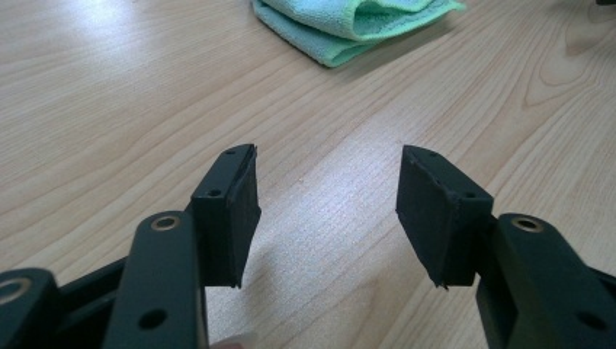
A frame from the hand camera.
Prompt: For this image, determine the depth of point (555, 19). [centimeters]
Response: Approx. 23.6 centimeters

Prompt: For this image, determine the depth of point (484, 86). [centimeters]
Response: Approx. 18.8 centimeters

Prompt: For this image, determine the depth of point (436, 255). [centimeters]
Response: Approx. 7.5 centimeters

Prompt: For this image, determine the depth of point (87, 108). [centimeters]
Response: Approx. 16.8 centimeters

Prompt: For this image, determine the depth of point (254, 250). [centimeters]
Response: Approx. 12.6 centimeters

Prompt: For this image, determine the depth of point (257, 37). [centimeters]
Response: Approx. 20.9 centimeters

